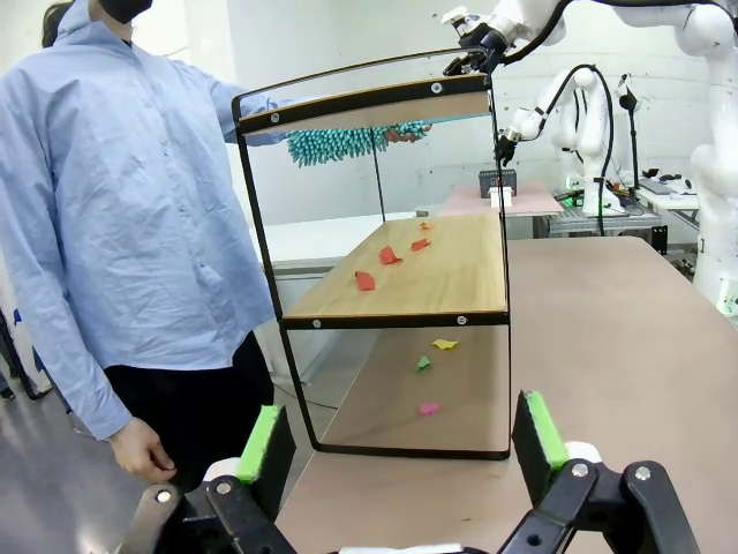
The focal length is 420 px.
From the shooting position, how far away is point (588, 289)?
0.703 metres

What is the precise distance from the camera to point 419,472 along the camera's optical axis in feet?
1.230

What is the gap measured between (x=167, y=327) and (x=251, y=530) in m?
0.551

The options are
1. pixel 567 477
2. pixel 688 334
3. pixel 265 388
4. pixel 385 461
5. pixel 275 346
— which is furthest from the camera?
pixel 275 346

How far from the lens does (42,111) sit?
1.295 ft

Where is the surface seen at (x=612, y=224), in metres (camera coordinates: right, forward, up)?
(1.125, 1.699, 0.276)

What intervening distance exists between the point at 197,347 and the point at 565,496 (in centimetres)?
60.3

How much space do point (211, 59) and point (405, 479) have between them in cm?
206.1

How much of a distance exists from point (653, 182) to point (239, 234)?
2.490 meters

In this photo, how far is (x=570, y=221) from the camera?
1.816 m

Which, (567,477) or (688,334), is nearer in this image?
(567,477)

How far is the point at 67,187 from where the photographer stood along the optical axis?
1.478ft

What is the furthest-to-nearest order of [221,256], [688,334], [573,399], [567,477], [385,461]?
[221,256] > [688,334] > [573,399] > [385,461] > [567,477]

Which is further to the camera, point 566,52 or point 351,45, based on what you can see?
point 351,45

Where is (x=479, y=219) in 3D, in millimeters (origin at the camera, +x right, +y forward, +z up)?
(171, 635, 101)

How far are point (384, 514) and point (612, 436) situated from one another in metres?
0.244

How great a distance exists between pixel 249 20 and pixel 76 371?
6.735 ft

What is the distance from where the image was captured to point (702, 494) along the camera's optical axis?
0.829 ft

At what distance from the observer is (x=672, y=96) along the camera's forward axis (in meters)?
2.649

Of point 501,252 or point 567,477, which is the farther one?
point 501,252

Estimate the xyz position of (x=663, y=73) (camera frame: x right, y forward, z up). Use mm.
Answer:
(2498, 2594, 1793)

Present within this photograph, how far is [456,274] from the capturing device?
1.358ft

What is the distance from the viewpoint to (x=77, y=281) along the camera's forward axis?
48.6cm
